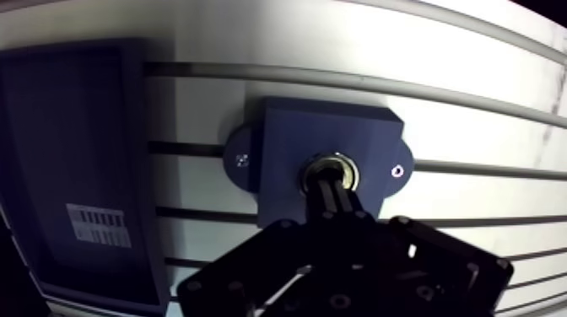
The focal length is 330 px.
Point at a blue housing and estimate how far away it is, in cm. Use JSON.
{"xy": [287, 143], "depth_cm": 17.1}
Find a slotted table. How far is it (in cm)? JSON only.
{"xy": [472, 110], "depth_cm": 18.4}
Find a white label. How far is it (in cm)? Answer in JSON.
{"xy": [99, 227], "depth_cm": 21.6}
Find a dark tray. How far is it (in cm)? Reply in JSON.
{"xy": [77, 152], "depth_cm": 18.7}
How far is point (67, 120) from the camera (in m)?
0.177
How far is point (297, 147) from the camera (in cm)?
17.2
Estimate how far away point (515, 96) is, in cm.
17.8
